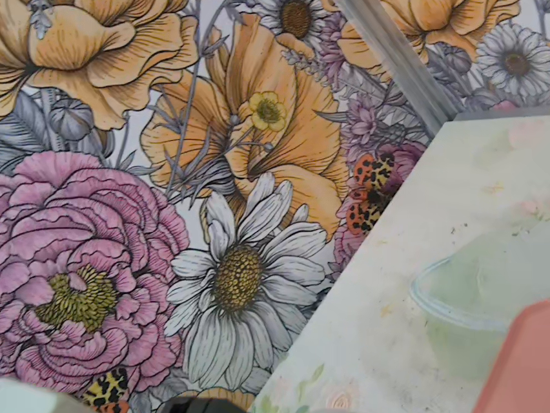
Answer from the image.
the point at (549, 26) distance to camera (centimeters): 52
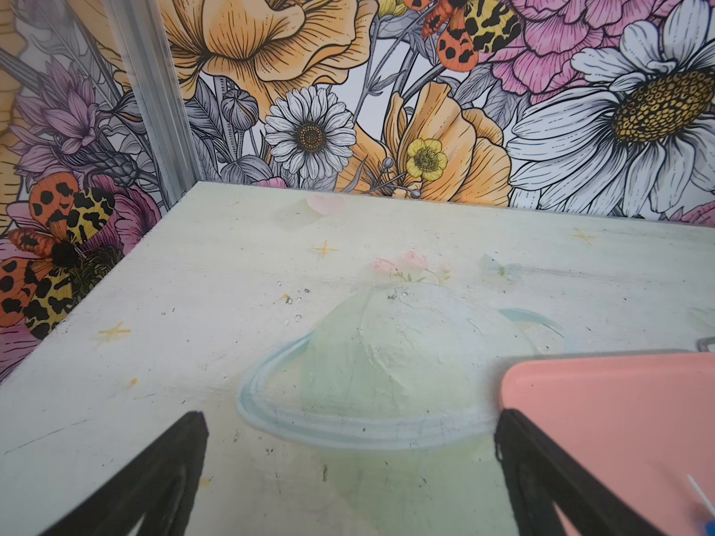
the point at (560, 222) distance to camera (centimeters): 41
